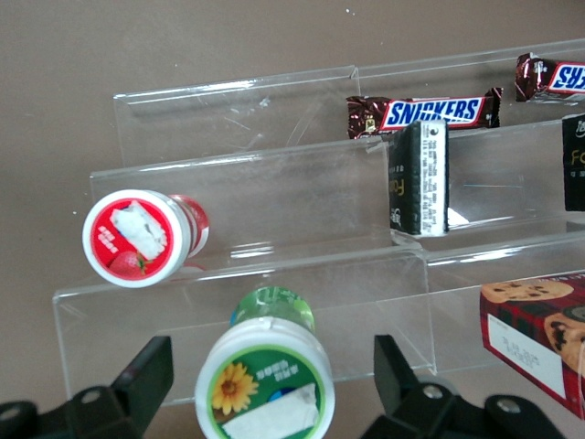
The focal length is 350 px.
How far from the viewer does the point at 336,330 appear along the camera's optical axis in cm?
22.8

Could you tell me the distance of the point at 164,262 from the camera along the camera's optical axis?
192 millimetres

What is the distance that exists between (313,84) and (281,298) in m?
0.25

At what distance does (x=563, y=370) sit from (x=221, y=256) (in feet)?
0.94

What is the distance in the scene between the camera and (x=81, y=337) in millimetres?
214

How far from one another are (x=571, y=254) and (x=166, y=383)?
25.7cm

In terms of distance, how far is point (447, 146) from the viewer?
0.735ft

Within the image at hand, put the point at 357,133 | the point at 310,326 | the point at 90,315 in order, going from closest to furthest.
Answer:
the point at 310,326 < the point at 90,315 < the point at 357,133

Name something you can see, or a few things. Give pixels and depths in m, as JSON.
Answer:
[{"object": "gum", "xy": [265, 380], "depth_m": 0.135}, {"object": "cookie box", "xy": [539, 334], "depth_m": 0.165}]

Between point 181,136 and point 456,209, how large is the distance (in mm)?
292

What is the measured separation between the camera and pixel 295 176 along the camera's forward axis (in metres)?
0.36

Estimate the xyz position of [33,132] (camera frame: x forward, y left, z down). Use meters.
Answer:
(0.353, 0.266, -0.089)

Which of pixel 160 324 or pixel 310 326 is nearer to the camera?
pixel 310 326

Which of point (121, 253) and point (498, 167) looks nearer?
point (121, 253)

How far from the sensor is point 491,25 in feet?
1.20

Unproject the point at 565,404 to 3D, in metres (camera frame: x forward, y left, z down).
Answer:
(0.155, -0.119, 0.082)

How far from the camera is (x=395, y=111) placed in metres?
0.32

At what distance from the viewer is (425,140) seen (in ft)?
0.73
